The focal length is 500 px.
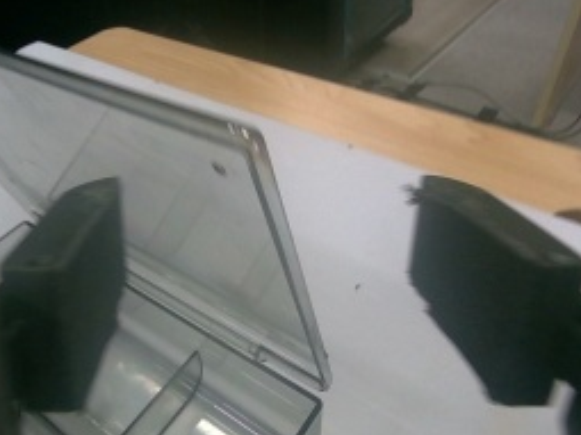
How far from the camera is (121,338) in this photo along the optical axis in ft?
0.80

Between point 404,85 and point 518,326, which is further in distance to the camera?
point 404,85

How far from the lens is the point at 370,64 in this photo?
1798 millimetres

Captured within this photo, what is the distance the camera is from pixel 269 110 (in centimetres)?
43.2

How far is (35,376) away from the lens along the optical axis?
2.73 inches

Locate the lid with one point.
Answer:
[128, 171]

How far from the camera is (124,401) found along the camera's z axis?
21.9 centimetres

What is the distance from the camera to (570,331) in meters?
0.08

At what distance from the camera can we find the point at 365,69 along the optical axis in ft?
5.82

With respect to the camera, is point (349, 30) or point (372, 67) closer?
point (349, 30)

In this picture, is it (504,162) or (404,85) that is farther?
(404,85)

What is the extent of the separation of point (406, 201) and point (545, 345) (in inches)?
9.21

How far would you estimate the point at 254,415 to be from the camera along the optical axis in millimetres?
215

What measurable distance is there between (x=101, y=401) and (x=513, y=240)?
0.20 m

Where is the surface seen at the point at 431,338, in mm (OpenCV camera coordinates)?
(66, 57, 243)

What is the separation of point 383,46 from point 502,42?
411 mm

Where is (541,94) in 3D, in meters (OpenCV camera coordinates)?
(0.761, -0.378, 1.607)

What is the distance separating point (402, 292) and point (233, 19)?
47.54 inches
